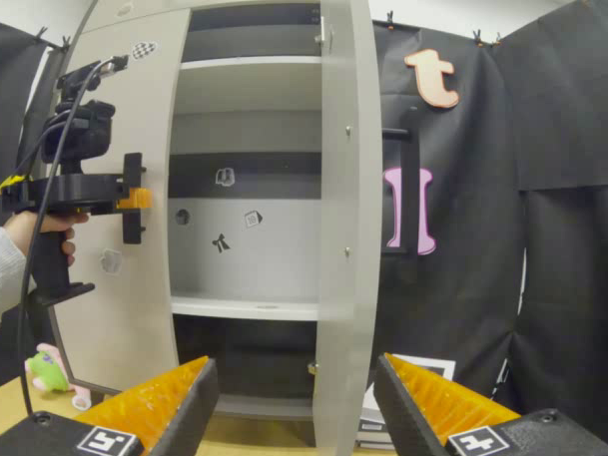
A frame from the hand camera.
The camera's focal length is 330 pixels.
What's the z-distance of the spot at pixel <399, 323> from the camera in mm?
987 millimeters.
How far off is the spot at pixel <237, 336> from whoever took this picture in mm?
723 millimeters.
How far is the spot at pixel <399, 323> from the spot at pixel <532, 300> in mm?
499 millimeters.
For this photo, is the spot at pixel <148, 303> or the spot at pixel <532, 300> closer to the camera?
The spot at pixel <148, 303>.
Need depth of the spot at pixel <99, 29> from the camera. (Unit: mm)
411 millimeters.
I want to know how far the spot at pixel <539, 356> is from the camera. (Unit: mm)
814 millimeters.
